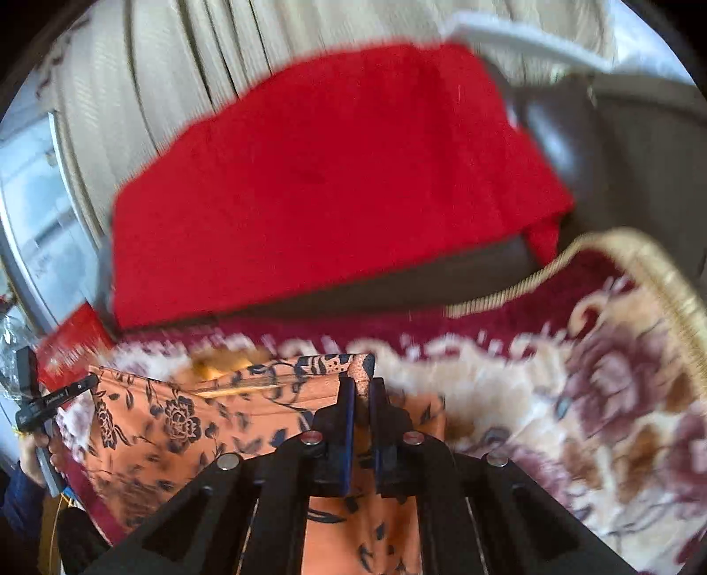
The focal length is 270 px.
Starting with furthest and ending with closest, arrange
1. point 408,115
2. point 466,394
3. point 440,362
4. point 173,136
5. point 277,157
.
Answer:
point 173,136 → point 277,157 → point 408,115 → point 440,362 → point 466,394

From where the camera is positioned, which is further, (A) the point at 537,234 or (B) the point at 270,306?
(B) the point at 270,306

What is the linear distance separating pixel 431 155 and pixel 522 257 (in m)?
0.21

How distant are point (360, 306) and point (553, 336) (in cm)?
28.6

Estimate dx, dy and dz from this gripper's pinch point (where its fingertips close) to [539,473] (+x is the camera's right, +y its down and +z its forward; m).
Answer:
(0.162, 0.108, 0.040)

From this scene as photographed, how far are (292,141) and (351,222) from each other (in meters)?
0.21

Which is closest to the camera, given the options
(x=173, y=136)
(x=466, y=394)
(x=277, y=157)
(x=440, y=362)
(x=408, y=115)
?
(x=466, y=394)

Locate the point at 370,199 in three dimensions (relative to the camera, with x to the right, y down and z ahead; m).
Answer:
(0.022, -0.180, 0.412)

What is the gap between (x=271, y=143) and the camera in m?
0.45

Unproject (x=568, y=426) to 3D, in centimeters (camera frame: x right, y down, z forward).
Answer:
(21.5, 11.8, 19.5)

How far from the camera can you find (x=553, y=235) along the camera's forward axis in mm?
331

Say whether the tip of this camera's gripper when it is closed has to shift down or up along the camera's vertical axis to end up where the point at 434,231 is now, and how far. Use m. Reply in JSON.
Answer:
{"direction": "up", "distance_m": 0.156}

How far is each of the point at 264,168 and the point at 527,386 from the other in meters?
0.56

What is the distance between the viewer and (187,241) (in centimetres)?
53.6

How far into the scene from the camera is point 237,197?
0.49 m

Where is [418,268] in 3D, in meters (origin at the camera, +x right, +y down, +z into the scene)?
(0.092, -0.064, 0.397)

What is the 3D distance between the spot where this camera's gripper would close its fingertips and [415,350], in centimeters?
21.8

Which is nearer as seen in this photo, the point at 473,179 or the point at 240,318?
the point at 473,179

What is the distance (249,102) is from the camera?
453mm

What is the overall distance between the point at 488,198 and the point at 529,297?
16.0 cm

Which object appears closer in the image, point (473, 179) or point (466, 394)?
point (466, 394)

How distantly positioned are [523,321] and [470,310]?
0.274ft

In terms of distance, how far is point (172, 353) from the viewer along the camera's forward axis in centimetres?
49.5

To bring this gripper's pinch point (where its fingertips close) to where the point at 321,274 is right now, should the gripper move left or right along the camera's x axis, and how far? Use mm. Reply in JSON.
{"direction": "left", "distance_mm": 59}

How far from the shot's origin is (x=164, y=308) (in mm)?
579

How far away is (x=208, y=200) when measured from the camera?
509 mm

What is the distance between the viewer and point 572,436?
0.608ft
